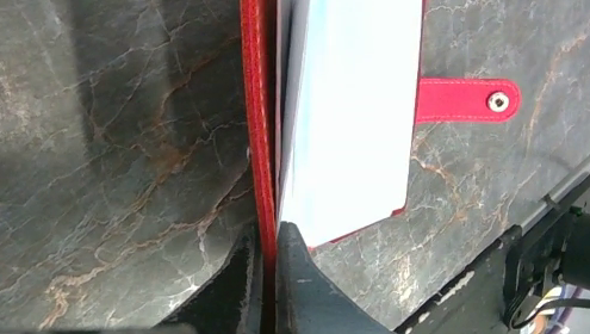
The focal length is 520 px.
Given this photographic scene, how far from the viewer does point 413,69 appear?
8.62 inches

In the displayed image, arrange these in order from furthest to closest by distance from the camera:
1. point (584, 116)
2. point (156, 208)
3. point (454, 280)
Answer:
point (584, 116) → point (454, 280) → point (156, 208)

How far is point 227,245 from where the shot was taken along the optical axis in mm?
178

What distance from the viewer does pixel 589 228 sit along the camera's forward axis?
1.389ft

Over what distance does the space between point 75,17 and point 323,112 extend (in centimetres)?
8.8

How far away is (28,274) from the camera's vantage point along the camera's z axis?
13.0 centimetres

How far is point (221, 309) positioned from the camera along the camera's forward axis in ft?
0.281

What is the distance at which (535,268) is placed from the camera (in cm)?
40.3

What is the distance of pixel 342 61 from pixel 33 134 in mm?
106

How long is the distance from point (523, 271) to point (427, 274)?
13.4cm

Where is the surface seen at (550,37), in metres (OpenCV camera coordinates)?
(0.176, -0.089, 0.361)

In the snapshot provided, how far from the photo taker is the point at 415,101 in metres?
0.228

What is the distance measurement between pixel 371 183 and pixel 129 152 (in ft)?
0.353

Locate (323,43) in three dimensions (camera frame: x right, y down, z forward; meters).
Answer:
(0.010, -0.042, 0.175)

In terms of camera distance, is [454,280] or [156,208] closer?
[156,208]

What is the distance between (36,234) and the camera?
0.129m

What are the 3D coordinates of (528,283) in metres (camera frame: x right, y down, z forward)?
(0.178, 0.089, 0.397)

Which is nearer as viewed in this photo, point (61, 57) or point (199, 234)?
point (61, 57)

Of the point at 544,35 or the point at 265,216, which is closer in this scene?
the point at 265,216

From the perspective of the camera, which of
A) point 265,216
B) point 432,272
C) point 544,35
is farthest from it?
point 544,35

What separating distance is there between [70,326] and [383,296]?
164 mm

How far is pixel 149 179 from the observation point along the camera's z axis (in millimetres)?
151
